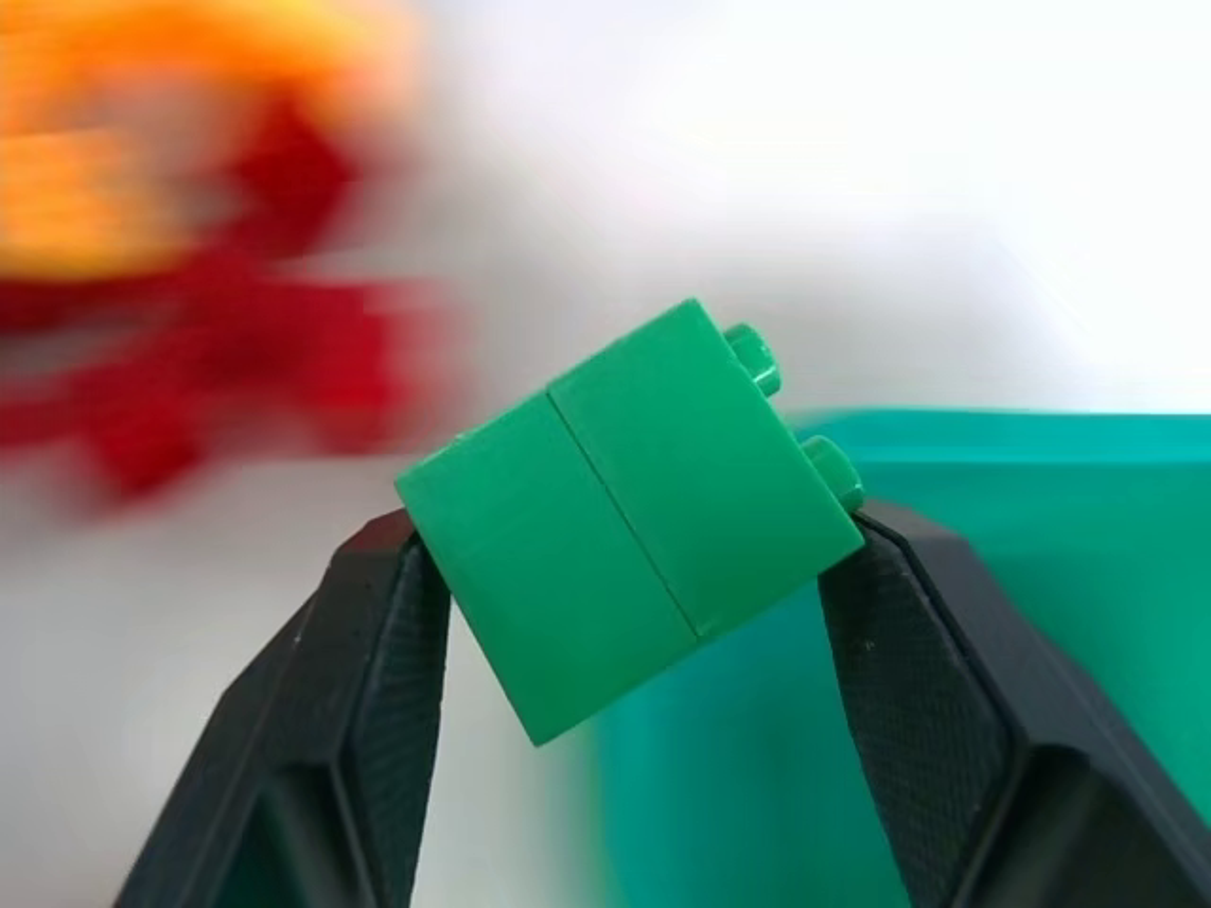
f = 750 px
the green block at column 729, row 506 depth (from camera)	8.0 centimeters
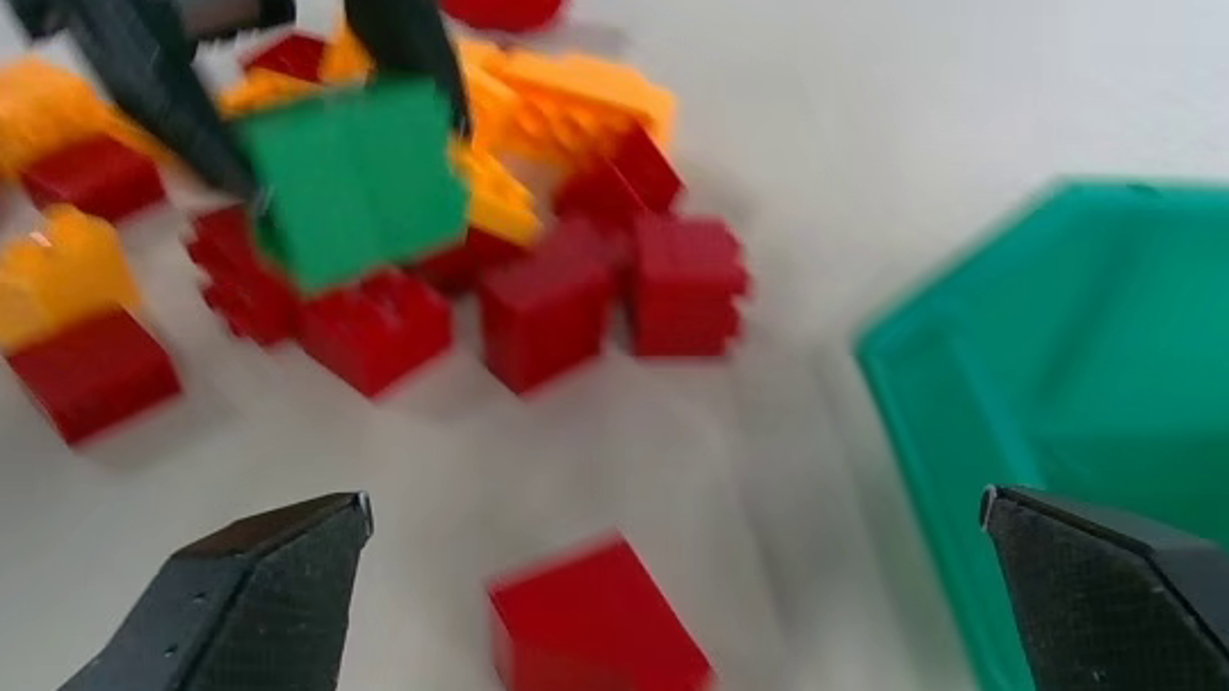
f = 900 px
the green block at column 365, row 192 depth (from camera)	19.4 centimeters
